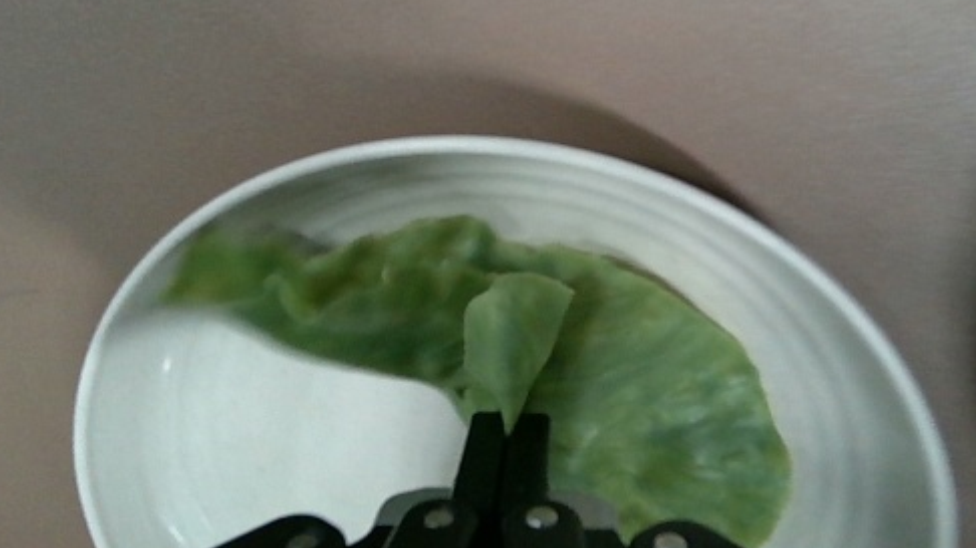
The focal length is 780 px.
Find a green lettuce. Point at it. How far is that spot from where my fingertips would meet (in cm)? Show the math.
Where the fingertips would meet: pixel (509, 483), depth ~ 16.4 cm
Green lettuce: pixel (563, 332), depth ~ 16.3 cm
Forward = object depth - fingertip depth = 16.3 - 16.4 = -0.1 cm
Right of the fingertips ~ 1.1 cm
Down from the fingertips ~ -3.2 cm
Straight-line distance = sqrt(forward**2 + right**2 + down**2) = sqrt((-0.1)**2 + 1.1**2 + (-3.2)**2) = 3.4 cm
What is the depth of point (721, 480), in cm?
16.8
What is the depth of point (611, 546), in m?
0.118
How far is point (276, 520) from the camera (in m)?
0.115
